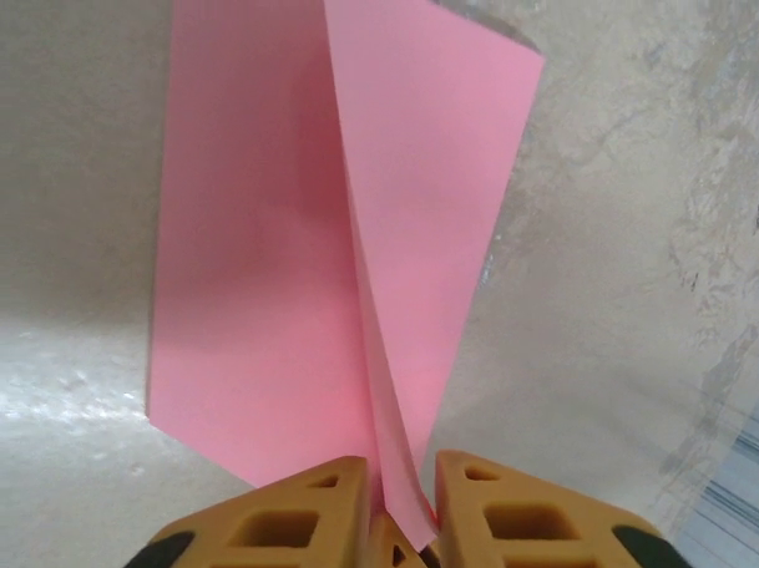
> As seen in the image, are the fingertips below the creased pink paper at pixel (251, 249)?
Yes
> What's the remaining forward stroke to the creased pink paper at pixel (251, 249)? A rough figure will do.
3 centimeters
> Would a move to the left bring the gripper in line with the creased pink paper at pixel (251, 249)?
Yes
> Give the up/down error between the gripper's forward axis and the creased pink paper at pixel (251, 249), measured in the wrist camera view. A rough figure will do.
Up: 3 centimeters
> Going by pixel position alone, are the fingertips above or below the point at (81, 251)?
Below
